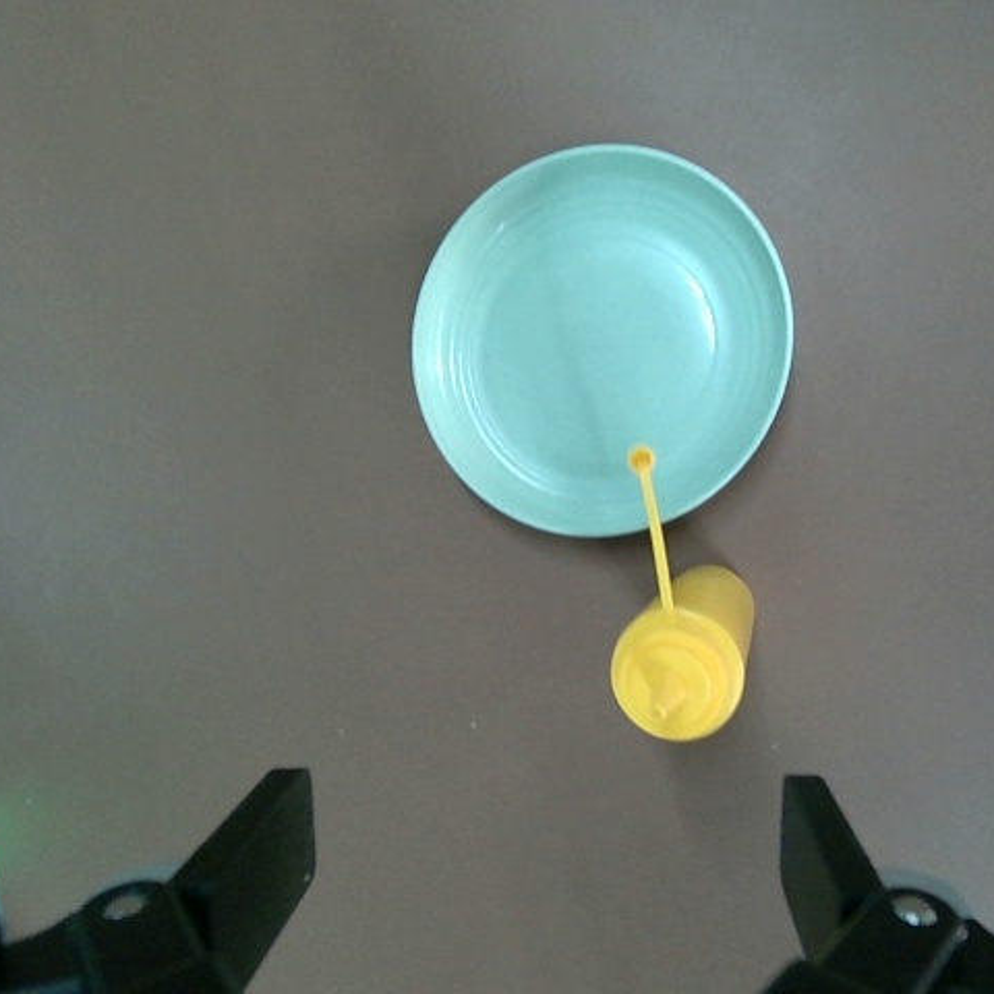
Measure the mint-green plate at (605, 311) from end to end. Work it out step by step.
Actual span ~ 19.7 cm
Edge pixels: (602, 145), (602, 535)
Span in the image = 535 - 145 = 390 px
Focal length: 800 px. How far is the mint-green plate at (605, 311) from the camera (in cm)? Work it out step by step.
Distance = focal length * actual span / span in the image = 800 * 19.7 / 390 = 40.4 cm
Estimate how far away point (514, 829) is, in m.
0.441
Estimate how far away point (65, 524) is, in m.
0.506
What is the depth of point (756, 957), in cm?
41.0
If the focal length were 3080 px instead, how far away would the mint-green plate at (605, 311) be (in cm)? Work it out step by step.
Distance = focal length * actual span / span in the image = 3080 * 19.7 / 390 = 155.6 cm
